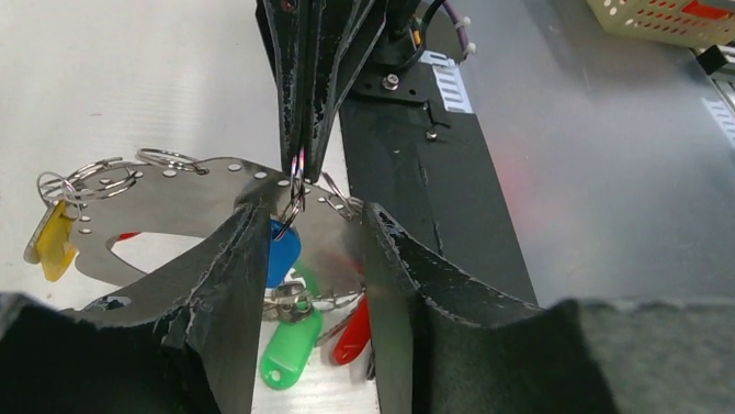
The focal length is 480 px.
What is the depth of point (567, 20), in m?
0.549
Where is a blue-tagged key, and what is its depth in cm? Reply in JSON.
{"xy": [284, 248], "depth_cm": 16.3}
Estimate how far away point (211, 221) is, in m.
0.161
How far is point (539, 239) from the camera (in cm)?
35.8
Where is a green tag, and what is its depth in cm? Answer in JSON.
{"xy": [291, 345], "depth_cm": 25.8}
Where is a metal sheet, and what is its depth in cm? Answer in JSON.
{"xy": [643, 213], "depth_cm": 41.0}
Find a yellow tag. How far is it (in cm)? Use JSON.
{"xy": [55, 249], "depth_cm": 15.6}
